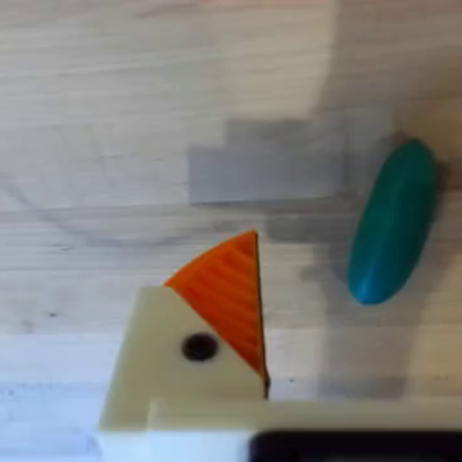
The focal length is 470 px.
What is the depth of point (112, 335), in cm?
30.2
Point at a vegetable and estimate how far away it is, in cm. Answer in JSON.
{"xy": [394, 221], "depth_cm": 21.3}
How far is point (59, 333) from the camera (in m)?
0.30
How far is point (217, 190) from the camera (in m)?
0.24
